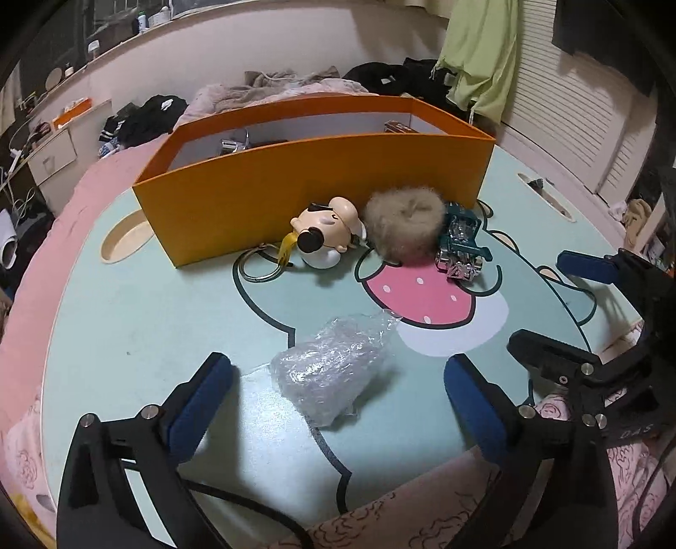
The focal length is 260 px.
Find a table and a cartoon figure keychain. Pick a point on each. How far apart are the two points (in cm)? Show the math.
Table: at (140, 338), depth ≈ 11.9 cm
Cartoon figure keychain: at (328, 236), depth ≈ 13.3 cm
Offset in the image plane ≈ 12.5 cm
Depth offset = 13.3 - 11.9 = 1.4 cm
Distance = sqrt(offset in the image plane^2 + depth offset^2) = sqrt(12.5^2 + 1.4^2) = 12.6 cm
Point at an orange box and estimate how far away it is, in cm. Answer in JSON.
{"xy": [321, 185], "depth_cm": 14.1}
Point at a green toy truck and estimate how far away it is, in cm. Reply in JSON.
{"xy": [461, 244], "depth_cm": 13.8}
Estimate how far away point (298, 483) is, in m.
0.081
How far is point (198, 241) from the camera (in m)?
0.145
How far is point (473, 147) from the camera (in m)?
0.144
